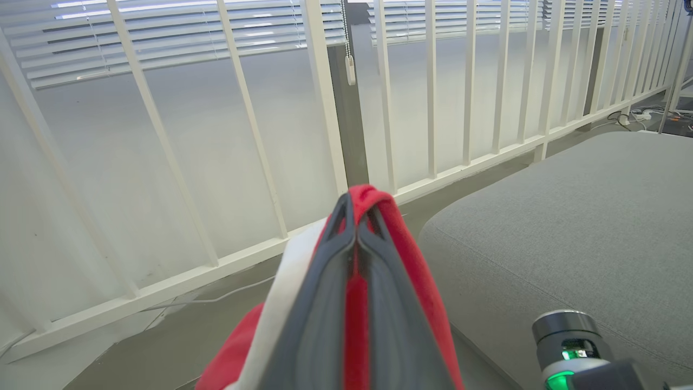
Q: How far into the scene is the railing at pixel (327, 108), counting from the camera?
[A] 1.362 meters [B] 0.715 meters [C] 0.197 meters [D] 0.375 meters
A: [B] 0.715 meters
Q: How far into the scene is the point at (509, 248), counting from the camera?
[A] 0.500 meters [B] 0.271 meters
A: [A] 0.500 meters
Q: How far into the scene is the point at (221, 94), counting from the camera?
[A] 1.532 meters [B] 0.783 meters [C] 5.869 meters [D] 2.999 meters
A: [B] 0.783 meters
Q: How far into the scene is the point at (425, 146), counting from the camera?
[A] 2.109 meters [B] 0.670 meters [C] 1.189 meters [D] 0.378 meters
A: [C] 1.189 meters
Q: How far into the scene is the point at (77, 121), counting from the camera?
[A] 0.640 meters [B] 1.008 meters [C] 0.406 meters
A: [A] 0.640 meters
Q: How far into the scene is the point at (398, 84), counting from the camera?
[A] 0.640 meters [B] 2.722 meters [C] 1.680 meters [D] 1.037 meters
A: [D] 1.037 meters
